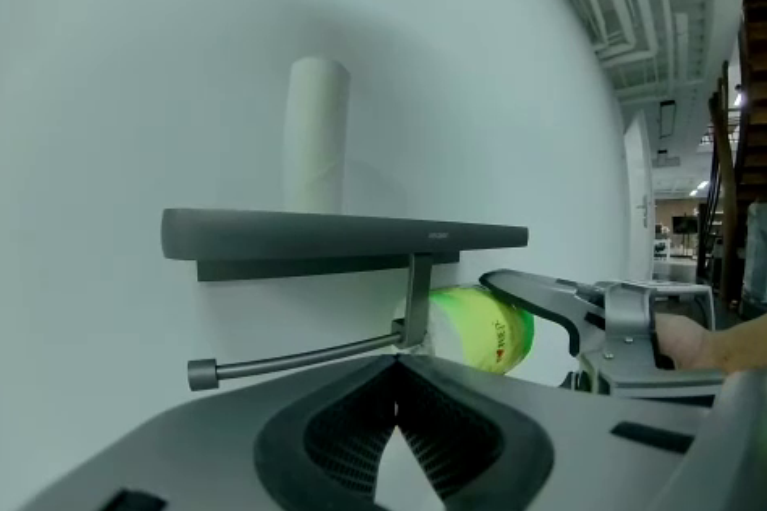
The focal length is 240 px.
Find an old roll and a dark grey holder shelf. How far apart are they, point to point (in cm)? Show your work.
Old roll: pixel (319, 131), depth: about 13.2 cm
Dark grey holder shelf: pixel (342, 238), depth: about 11.5 cm
Offset across the image: about 6.4 cm
Depth offset = 13.2 - 11.5 = 1.7 cm
Total distance = sqrt(offset across the image^2 + depth offset^2) = sqrt(6.4^2 + 1.7^2) = 6.6 cm
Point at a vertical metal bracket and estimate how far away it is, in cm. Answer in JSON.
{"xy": [415, 293], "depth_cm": 16.2}
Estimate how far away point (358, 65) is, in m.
0.22
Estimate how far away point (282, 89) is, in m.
0.18
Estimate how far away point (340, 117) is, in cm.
14.2
